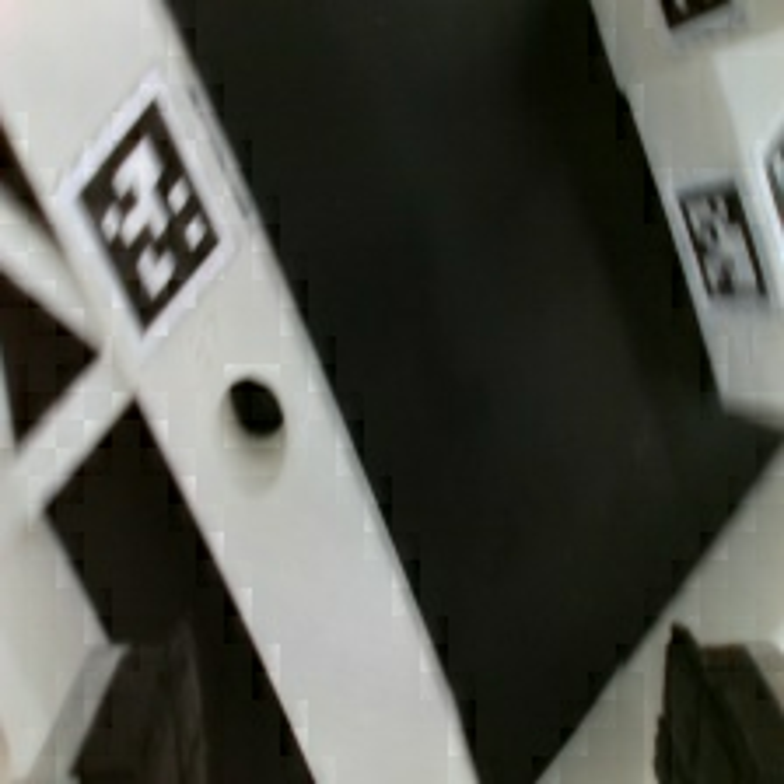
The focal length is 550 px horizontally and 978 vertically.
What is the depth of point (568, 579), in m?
0.168
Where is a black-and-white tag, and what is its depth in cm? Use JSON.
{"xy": [719, 232], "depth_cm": 14.7}
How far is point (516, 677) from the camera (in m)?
0.169
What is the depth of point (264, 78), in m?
0.141
